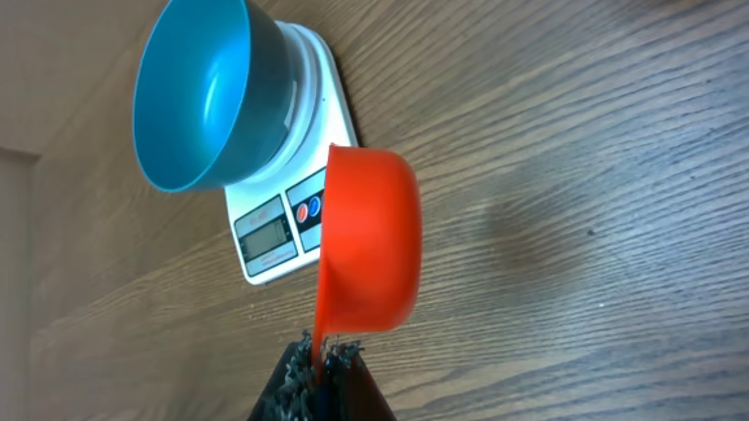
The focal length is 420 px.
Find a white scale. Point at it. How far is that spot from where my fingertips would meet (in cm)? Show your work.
Where the fingertips would meet: at (331, 364), depth ≈ 9.5 cm
White scale: at (274, 201), depth ≈ 36.2 cm
Forward = object depth - fingertip depth = 36.2 - 9.5 = 26.7 cm
Right of the fingertips ≈ -5.0 cm
Down from the fingertips ≈ -4.3 cm
Straight-line distance = √(forward² + right² + down²) = √(26.7² + (-5.0)² + (-4.3)²) = 27.5 cm
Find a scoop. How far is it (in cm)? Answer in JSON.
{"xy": [382, 236], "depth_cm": 9.6}
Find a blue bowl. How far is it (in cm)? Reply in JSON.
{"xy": [213, 90], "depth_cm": 39.7}
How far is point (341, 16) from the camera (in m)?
0.362
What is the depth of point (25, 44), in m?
0.621
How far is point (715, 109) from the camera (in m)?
0.198
